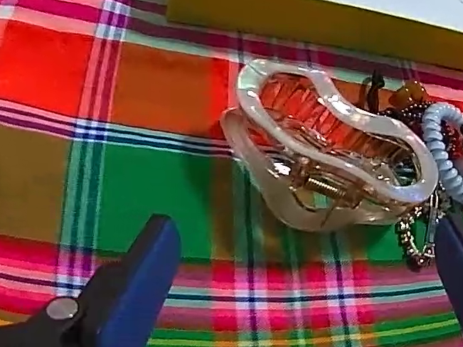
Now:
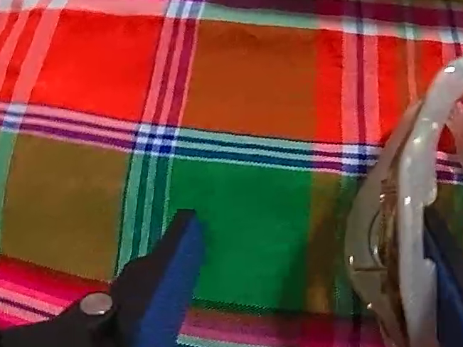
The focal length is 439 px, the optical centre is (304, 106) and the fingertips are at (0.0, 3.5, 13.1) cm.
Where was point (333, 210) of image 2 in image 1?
[229, 187]
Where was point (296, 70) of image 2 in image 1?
[196, 85]
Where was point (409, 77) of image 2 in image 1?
[276, 96]
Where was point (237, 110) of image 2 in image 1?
[153, 111]
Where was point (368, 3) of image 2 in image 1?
[247, 40]
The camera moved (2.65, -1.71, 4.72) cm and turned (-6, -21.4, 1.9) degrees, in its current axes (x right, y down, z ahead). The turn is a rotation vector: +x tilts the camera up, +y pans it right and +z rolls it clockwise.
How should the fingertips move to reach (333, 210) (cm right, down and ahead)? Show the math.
Match in image 1: (229, 187)
Lens distortion: small
Corrected for the turn = (229, 187) rotated by (6, 21.4, -1.9) degrees = (397, 140)
Disparity in y = 140 - 210 = -70 px
Pixels from centre = 140 - 106 = 34 px
Depth = (focal length * move down - pixels from centre * move ahead) / disparity = (439 * (-1.71) - 34 * 4.72) / (-70) = (-750.69 - 160.48) / (-70) = -911.17 / (-70) = 13.0 cm
Right of the camera = (x - centre x) * depth / focal length = (333 - 304) * 13.0 / 439 = 0.9 cm
Down from the camera = (y - centre y) * depth / focal length = (210 - 106) * 13.0 / 439 = 3.1 cm
From the fingertips = (right, down, depth) - fingertips = (0.9, 3.1, 13.0) - (0.0, 3.5, 13.1) = (0.9, -0.4, -0.1) cm
If I closed now, would that point be between the fingertips? yes
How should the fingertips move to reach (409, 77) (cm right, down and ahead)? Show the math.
Match in image 1: (276, 96)
Lens distortion: small
Corrected for the turn = (276, 96) rotated by (6, 21.4, -1.9) degrees = (444, 46)
Disparity in x = 444 - 409 = 35 px
Pixels from centre = 444 - 304 = 140 px
Depth = (focal length * move right - pixels from centre * move ahead) / disparity = (439 * 2.65 - 140 * 4.72) / 35 = (1163.35 - 660.8) / 35 = 502.55 / 35 = 14.4 cm
Right of the camera = (x - centre x) * depth / focal length = (409 - 304) * 14.4 / 439 = 3.4 cm
Down from the camera = (y - centre y) * depth / focal length = (77 - 106) * 14.4 / 439 = -1.0 cm
From the fingertips = (right, down, depth) - fingertips = (3.4, -1.0, 14.4) - (0.0, 3.5, 13.1) = (3.4, -4.5, 1.3) cm
If I closed now, would that point be between the fingertips? no
